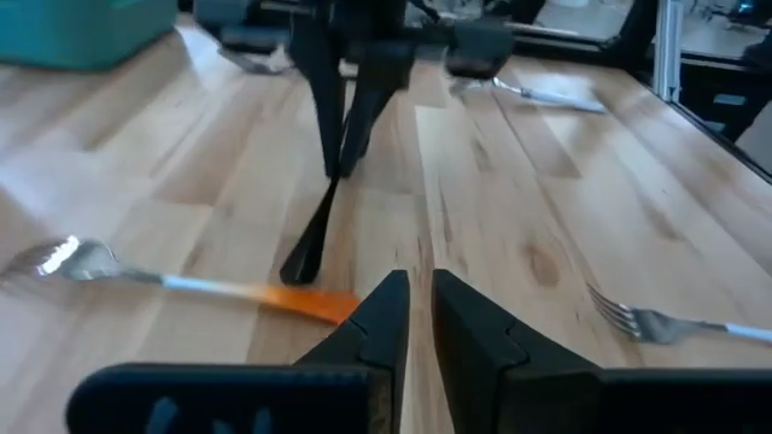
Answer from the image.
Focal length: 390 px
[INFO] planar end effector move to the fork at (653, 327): right: 13.1 centimetres; down: 6.9 centimetres
